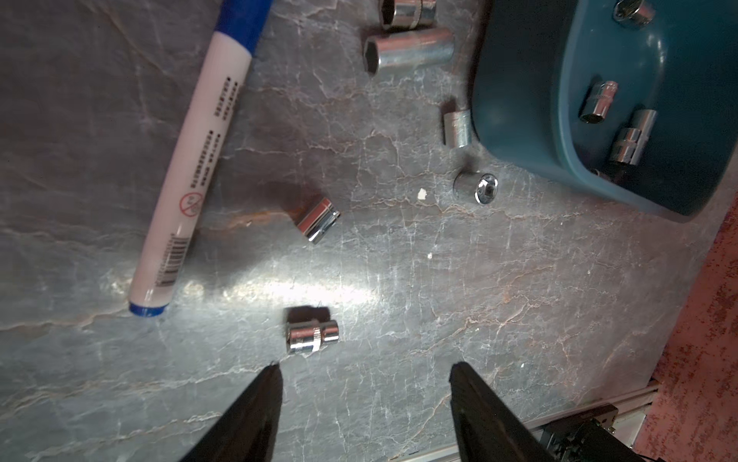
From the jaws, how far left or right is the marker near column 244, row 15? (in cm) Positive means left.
4.7
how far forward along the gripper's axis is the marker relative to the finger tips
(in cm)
6.1
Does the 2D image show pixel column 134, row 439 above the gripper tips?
no
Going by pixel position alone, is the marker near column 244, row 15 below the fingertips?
no
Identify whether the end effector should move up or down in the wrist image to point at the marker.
up
